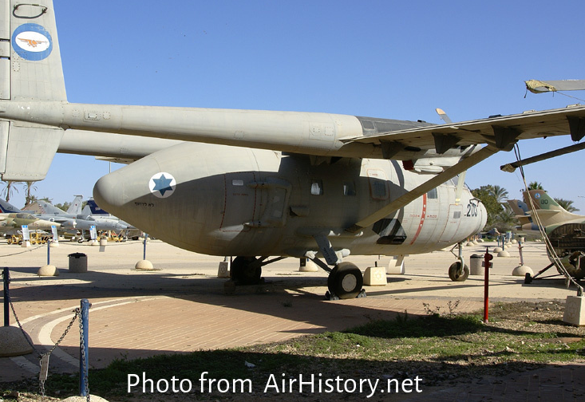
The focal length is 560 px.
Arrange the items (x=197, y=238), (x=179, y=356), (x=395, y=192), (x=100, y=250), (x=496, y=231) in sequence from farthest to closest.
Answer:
(x=496, y=231)
(x=100, y=250)
(x=395, y=192)
(x=197, y=238)
(x=179, y=356)

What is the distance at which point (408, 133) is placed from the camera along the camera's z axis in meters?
10.7

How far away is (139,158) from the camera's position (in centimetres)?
1409

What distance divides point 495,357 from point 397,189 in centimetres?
731

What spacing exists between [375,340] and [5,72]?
7.58 meters

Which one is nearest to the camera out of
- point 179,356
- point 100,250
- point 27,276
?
point 179,356

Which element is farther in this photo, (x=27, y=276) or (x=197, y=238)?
(x=27, y=276)

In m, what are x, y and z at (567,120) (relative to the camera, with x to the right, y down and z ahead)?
(4.47, -1.31, 9.15)

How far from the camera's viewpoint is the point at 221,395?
19.8 feet

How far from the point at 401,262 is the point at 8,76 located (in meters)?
16.0

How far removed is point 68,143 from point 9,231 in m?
37.0

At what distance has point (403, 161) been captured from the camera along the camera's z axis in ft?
47.8

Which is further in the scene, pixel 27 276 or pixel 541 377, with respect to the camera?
pixel 27 276

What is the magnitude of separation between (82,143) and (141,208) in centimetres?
270

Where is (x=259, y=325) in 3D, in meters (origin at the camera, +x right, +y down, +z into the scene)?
(-0.60, 2.24, 10.12)

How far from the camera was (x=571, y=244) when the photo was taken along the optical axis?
16.8 meters

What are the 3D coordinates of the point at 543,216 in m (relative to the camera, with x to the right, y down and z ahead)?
(12.68, 0.77, 28.65)

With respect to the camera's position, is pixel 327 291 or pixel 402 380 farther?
pixel 327 291

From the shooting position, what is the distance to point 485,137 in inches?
407

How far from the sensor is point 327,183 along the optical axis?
13.7 m

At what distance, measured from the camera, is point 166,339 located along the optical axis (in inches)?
344

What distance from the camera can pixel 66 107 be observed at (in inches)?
361

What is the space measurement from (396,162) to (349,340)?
740 centimetres
